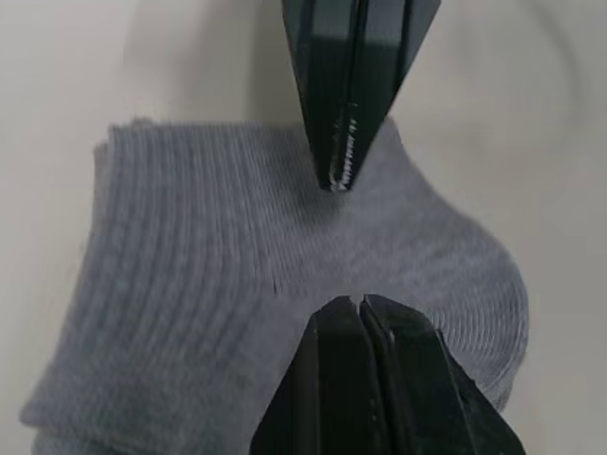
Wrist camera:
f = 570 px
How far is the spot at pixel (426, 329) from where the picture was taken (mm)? 78
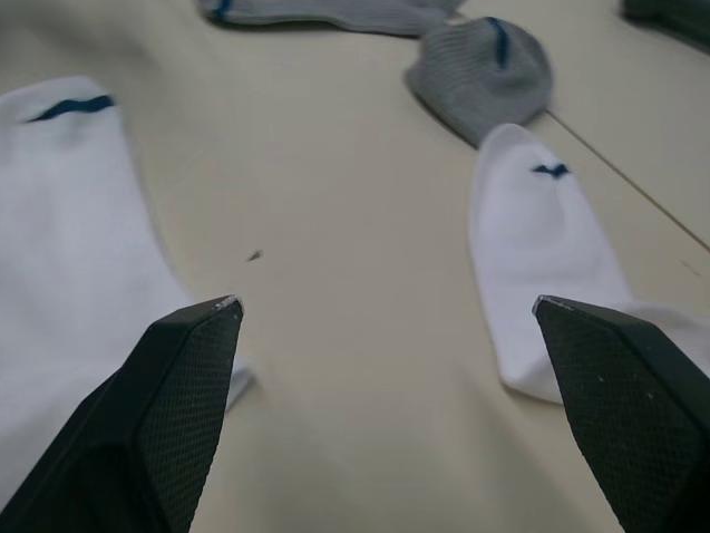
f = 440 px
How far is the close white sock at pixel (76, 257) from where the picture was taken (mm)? 173
